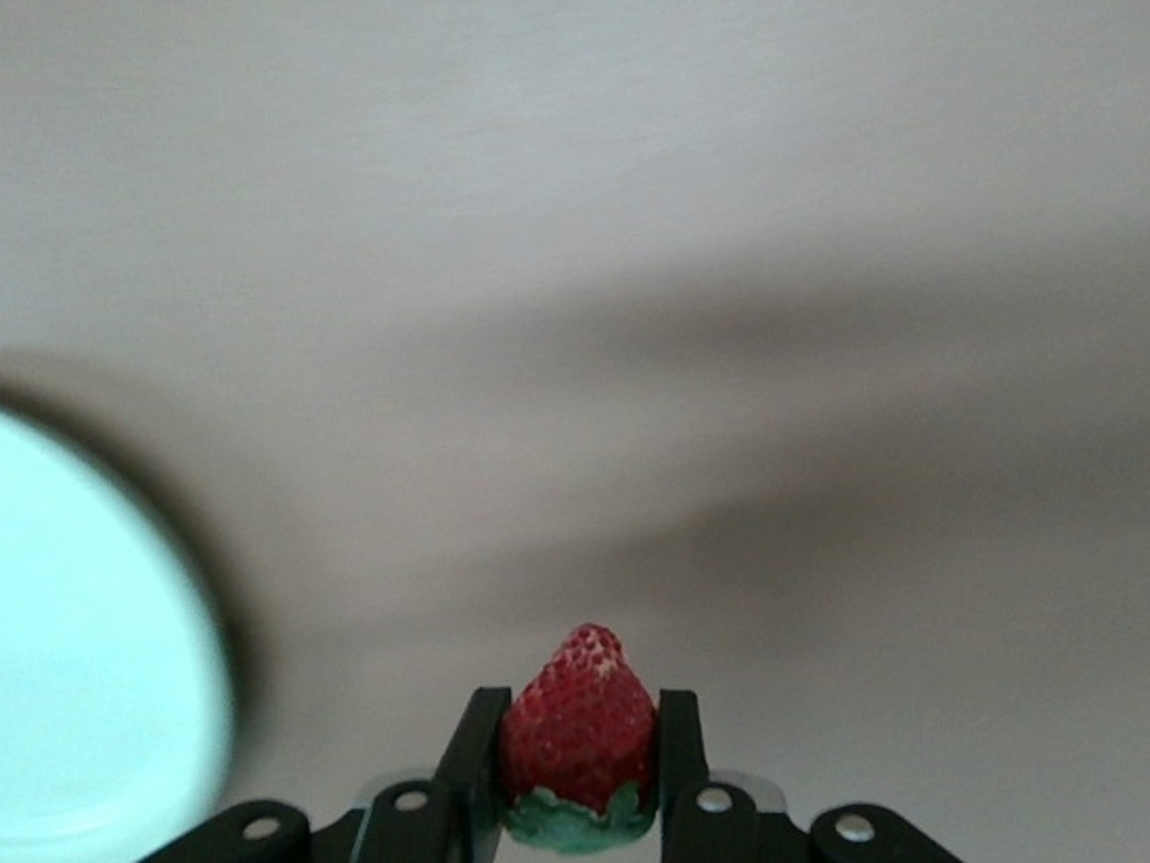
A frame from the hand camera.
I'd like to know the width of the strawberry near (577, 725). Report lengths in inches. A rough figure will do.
1 in
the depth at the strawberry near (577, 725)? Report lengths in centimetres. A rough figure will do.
14 cm
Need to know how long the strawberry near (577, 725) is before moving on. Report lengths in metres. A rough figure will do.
0.04 m
